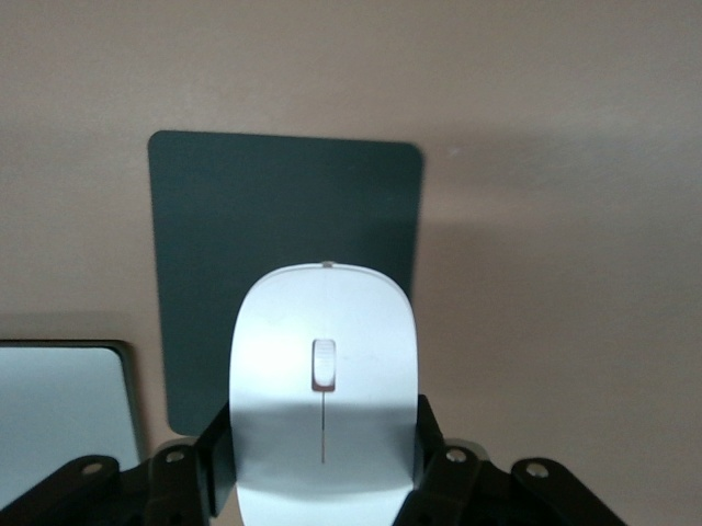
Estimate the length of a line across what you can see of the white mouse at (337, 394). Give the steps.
Actual span ≈ 5.5 cm
Endpoints: (229, 394), (417, 394)
Apparent span = 417 - 229 = 188 px
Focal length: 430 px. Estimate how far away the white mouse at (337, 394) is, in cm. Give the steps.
Depth = focal length · actual span / apparent span = 430 · 5.5 / 188 = 12.6 cm
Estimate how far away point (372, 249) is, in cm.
25.9
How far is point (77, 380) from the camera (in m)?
0.276
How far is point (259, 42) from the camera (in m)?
0.231
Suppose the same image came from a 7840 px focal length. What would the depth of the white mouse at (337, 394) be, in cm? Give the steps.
Depth = focal length · actual span / apparent span = 7840 · 5.5 / 188 = 229.4 cm
